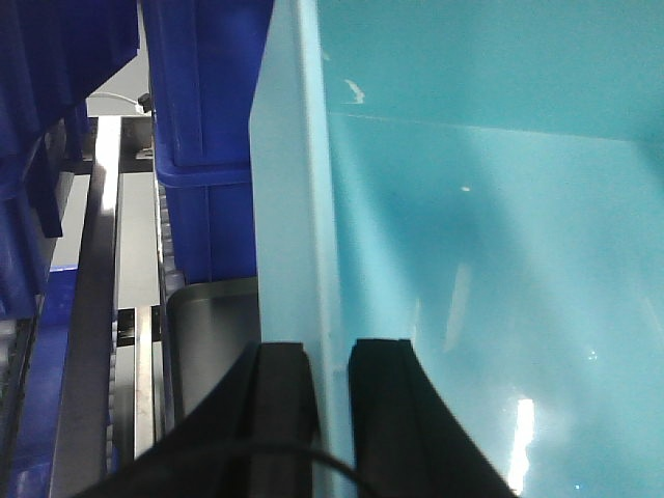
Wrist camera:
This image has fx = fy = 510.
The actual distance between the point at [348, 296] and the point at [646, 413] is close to 13.6 cm.
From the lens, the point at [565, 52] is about 22.9 cm away.
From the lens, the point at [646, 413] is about 22.0 cm away.
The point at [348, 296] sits 22.6 cm from the camera.
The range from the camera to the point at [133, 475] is 6.6 cm.
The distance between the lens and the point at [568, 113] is 25.4 cm.
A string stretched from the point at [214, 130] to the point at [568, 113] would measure 30.3 cm.
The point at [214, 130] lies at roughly 46.4 cm from the camera.
